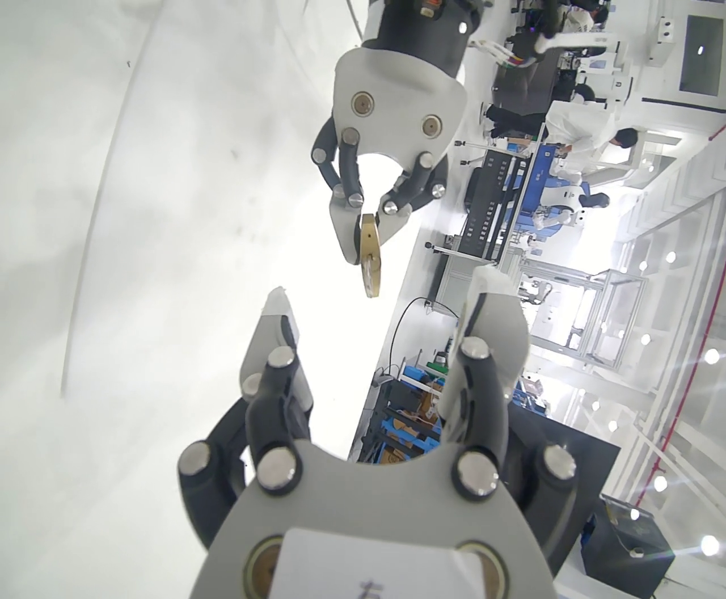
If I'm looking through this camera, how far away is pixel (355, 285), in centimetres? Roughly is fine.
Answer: ~44 centimetres.
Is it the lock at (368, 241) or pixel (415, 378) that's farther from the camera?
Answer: Pixel (415, 378).
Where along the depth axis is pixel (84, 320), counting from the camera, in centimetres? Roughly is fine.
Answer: ~16 centimetres.
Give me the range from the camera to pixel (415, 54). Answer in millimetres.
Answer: ~130 millimetres.
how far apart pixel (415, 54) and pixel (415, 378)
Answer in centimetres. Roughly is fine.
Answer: ~344 centimetres.
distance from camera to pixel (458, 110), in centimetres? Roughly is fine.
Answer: ~14 centimetres.
